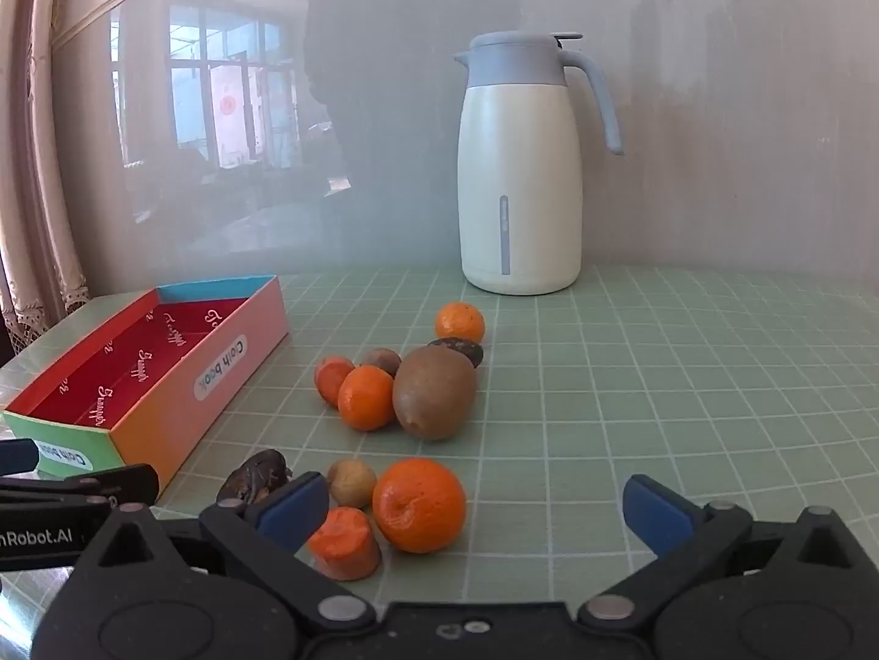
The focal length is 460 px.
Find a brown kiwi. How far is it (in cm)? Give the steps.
Position in the image: (435, 383)
Edges: (415, 436), (451, 349)
Apparent size = √((451 - 415)² + (436 - 349)²) = 94 px
True size ≈ 5.3 cm
Depth = focal length × true size / apparent size = 460 × 5.3 / 94 = 25.9 cm
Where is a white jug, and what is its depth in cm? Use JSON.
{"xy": [520, 176], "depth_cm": 38.0}
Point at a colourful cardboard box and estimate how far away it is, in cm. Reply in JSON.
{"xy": [107, 408], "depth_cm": 29.2}
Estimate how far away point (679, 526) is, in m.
0.091
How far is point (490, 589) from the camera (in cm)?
17.5
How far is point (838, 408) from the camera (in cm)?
25.3
